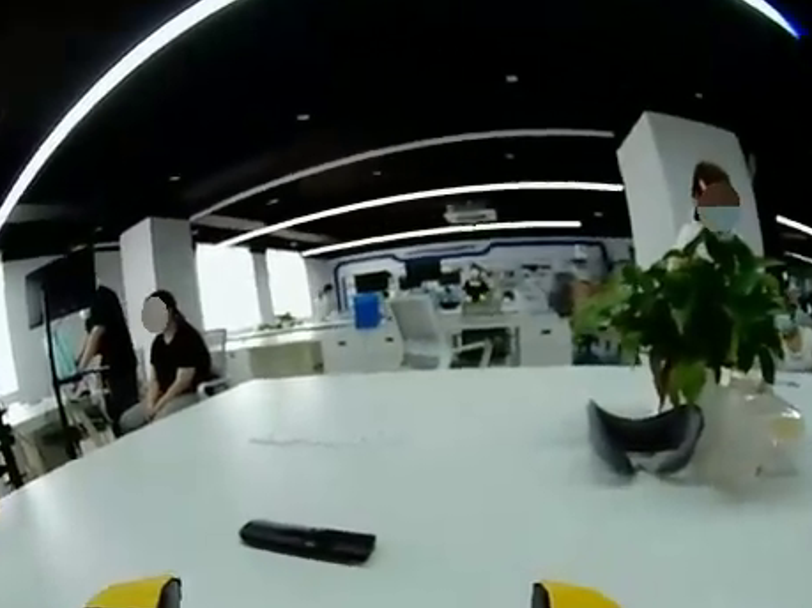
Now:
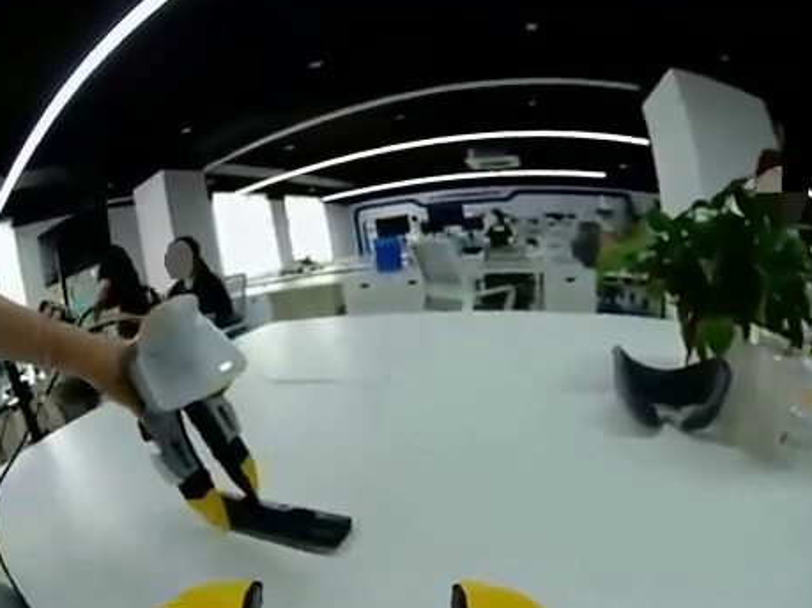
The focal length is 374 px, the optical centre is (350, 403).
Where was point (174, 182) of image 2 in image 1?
[159, 231]
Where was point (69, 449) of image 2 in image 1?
[51, 499]
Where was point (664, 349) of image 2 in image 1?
[637, 398]
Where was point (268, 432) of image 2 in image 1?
[252, 492]
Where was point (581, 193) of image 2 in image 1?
[556, 243]
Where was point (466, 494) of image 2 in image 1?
[446, 550]
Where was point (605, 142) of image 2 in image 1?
[580, 191]
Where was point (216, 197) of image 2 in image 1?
[200, 248]
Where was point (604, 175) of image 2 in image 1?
[579, 224]
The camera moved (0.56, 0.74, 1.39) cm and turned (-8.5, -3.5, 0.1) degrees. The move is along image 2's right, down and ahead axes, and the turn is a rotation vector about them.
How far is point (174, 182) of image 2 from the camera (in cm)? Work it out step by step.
Same point in image 1: (159, 231)
Lens distortion: too large to triangulate
Depth by eye ≈ 314.2 cm
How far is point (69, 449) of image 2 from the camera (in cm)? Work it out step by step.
Same point in image 1: (51, 499)
Lens distortion: too large to triangulate
Depth by eye ≈ 55.0 cm
